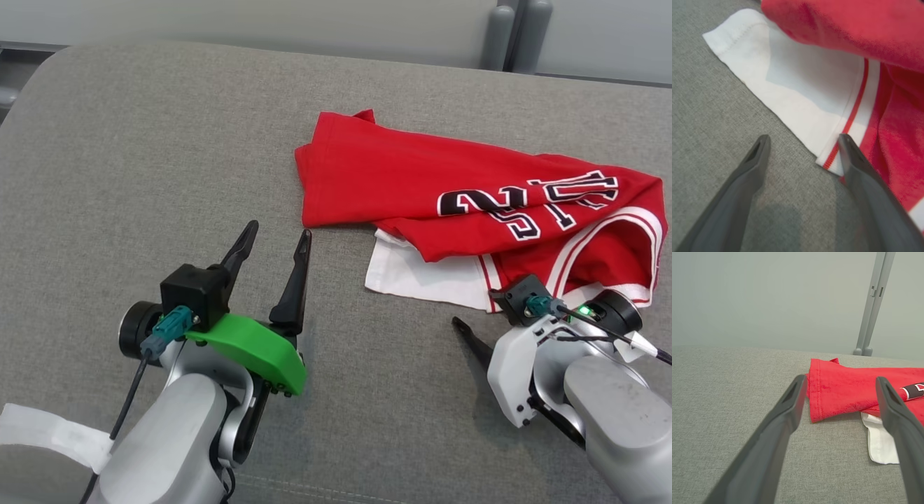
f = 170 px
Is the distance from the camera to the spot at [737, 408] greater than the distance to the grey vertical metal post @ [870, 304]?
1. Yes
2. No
2.
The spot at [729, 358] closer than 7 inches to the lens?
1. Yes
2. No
2.
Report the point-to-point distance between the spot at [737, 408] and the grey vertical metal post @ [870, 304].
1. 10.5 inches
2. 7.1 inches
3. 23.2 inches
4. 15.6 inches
3.
